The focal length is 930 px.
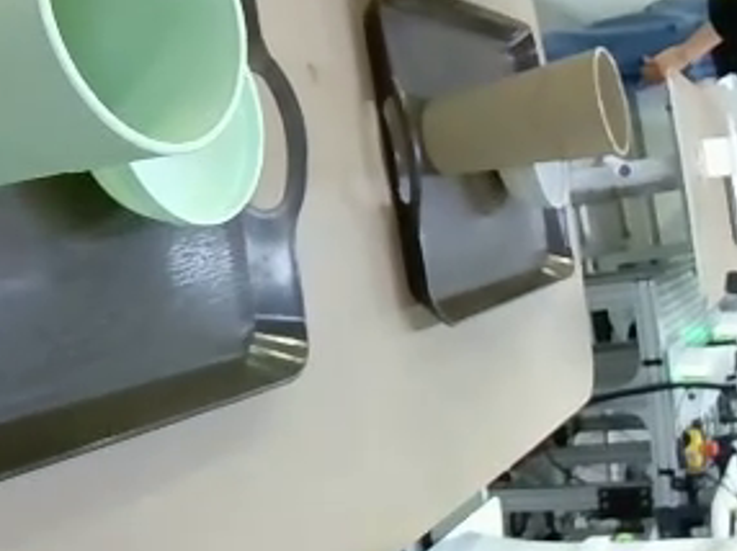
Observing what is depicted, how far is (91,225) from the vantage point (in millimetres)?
435

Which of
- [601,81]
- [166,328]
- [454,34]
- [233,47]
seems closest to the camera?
[233,47]

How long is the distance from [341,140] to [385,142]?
2.94 inches

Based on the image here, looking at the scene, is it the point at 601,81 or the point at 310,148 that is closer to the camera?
the point at 310,148

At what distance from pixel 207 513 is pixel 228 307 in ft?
0.38

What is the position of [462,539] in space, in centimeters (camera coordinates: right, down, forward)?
(11.5, 31.1, 107.9)

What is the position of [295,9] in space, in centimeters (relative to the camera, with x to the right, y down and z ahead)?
(-4.9, -18.6, 63.5)

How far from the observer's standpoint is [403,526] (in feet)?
2.25

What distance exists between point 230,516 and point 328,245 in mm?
206

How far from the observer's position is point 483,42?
0.95m

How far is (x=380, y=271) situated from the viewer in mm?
696

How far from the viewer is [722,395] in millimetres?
2592

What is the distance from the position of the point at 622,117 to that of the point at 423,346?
9.66 inches

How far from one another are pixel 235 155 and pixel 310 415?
0.664 feet

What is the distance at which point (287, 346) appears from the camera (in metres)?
0.54

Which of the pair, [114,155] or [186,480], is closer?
[114,155]

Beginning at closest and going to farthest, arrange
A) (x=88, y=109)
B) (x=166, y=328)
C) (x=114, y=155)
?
(x=88, y=109)
(x=114, y=155)
(x=166, y=328)

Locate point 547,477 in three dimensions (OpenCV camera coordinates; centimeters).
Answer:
(56.6, 62.6, 285.3)

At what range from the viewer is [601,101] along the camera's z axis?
69.8 cm

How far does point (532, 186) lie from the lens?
97.3cm

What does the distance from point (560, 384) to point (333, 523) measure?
1.645 feet

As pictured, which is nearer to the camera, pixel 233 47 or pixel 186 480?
pixel 233 47

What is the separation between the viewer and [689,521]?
2.39 meters
